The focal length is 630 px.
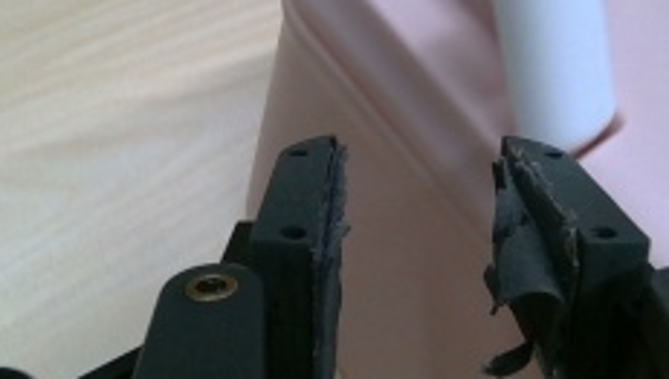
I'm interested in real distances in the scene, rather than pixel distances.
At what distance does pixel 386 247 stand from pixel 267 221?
0.087 m

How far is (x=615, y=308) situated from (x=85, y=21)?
268mm

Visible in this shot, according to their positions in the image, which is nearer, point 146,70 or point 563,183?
point 563,183

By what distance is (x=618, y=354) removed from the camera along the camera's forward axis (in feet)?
0.248

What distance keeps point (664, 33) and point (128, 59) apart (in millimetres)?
218

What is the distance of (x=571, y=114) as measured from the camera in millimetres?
97

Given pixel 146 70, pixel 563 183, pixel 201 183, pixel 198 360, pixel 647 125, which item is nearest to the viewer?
pixel 198 360

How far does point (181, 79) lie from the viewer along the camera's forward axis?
0.278m

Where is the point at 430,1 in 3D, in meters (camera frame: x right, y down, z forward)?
(0.021, -0.041, 0.134)

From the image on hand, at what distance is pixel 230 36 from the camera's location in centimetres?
29.7

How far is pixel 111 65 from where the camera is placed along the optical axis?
274mm

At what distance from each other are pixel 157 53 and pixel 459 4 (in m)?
0.182

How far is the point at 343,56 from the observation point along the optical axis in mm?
136

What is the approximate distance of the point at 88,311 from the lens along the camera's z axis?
0.223 metres

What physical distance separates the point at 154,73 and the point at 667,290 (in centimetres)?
24.6

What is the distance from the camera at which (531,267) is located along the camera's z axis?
0.265 feet

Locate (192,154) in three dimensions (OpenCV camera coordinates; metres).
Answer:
(-0.058, -0.015, 0.262)

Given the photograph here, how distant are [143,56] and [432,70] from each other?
18.9 centimetres

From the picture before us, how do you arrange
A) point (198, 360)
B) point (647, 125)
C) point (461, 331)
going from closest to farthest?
1. point (198, 360)
2. point (647, 125)
3. point (461, 331)

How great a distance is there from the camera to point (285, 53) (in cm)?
15.6

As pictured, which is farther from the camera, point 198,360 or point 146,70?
point 146,70

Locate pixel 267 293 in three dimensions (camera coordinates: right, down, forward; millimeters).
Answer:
(-8, 13, 78)

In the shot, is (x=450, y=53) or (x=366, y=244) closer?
(x=450, y=53)
